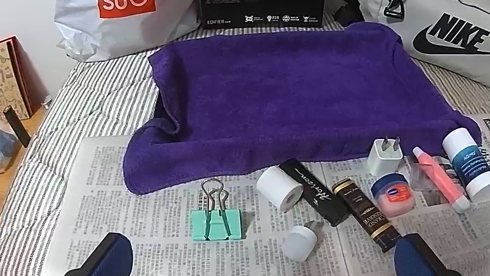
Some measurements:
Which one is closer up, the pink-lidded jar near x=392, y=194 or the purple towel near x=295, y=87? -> the pink-lidded jar
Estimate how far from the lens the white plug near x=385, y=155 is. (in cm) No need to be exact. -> 29 centimeters
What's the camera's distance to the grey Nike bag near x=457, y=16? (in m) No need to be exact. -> 0.37 meters
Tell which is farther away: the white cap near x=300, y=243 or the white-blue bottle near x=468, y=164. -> the white-blue bottle
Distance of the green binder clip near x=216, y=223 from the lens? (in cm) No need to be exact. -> 25 centimeters
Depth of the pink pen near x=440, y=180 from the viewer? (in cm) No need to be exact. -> 28 centimeters
